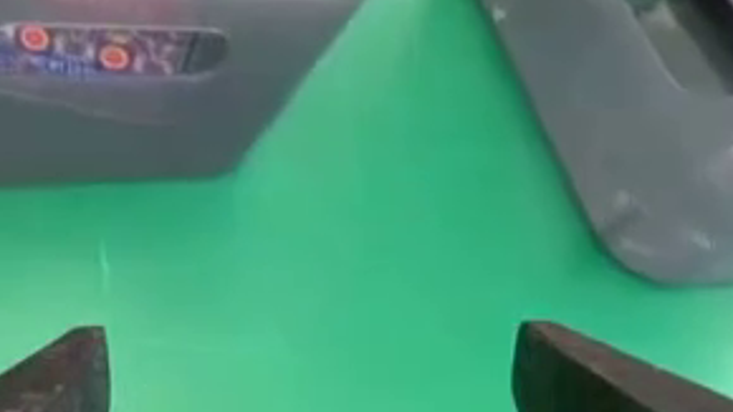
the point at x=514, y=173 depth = 33.7 cm.
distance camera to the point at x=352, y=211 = 29.2 cm.
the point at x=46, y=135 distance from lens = 22.0 cm.
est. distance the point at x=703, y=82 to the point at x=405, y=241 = 17.9 cm.
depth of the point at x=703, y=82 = 39.3 cm.
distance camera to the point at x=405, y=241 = 29.4 cm.
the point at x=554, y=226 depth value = 32.9 cm.
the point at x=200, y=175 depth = 26.7 cm.
